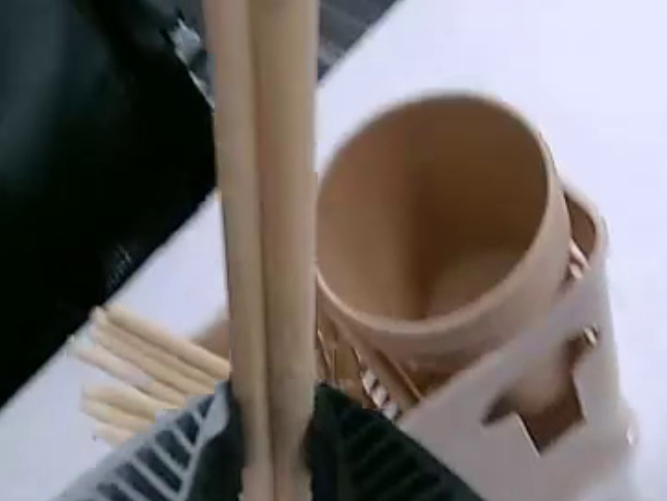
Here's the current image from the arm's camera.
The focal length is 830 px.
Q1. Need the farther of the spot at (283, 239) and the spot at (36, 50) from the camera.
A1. spot at (36, 50)

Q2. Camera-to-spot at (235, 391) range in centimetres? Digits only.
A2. 13

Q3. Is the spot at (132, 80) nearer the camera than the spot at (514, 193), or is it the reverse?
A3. spot at (514, 193)

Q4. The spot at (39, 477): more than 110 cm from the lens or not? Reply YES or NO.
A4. NO

